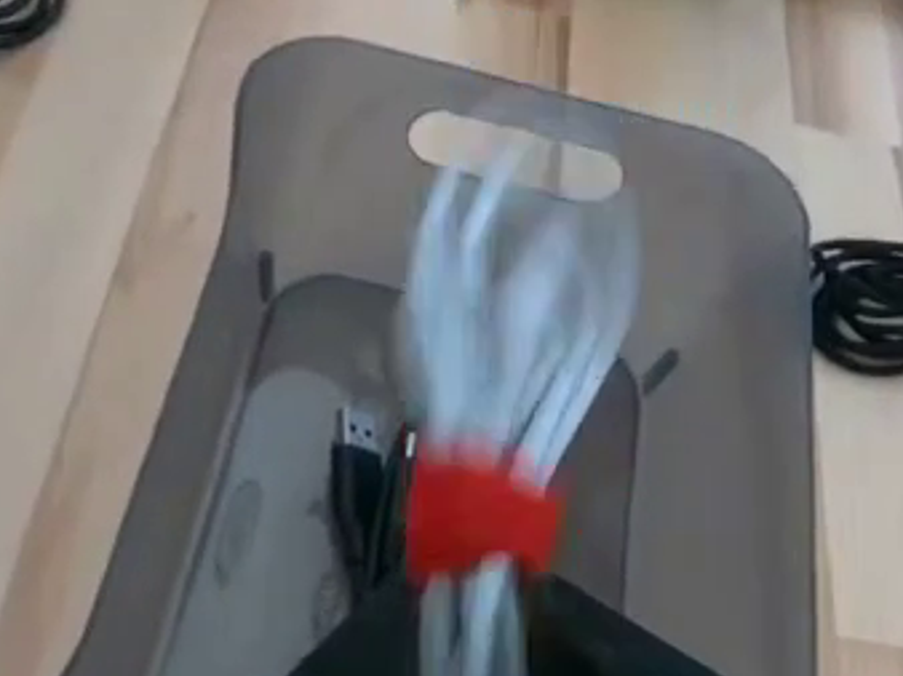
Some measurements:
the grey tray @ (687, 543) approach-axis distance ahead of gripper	13.6 centimeters
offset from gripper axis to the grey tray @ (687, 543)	7.3 centimeters right and 5.8 centimeters down
